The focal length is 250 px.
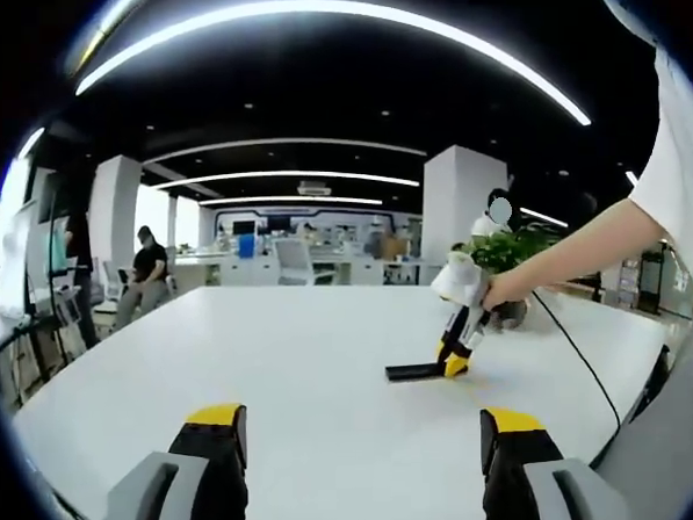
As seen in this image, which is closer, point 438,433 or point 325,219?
point 438,433

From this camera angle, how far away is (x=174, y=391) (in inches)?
10.85

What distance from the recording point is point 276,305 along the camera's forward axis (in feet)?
2.656

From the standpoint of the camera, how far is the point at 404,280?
139.21 inches

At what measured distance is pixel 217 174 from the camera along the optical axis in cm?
447.7

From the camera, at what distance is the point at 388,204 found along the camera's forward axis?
5327mm

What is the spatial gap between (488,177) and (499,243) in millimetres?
2785

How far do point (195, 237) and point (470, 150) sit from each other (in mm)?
5937

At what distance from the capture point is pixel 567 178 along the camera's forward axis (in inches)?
97.03

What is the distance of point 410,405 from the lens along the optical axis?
0.955ft

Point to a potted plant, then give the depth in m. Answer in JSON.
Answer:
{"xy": [511, 253], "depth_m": 0.610}

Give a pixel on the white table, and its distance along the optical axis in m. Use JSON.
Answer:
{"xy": [297, 360], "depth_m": 0.432}

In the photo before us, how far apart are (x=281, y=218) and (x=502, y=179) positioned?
4.341 metres

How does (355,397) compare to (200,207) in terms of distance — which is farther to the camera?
(200,207)

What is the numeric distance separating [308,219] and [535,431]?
5.384 m

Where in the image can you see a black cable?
[589, 366]

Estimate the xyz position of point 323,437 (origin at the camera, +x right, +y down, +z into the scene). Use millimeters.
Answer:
(-32, 204, 232)

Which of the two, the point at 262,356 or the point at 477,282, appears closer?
the point at 477,282

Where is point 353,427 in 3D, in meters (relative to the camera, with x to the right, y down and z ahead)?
(0.005, 0.204, 0.250)

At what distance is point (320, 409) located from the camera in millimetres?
287

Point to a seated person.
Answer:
(146, 274)
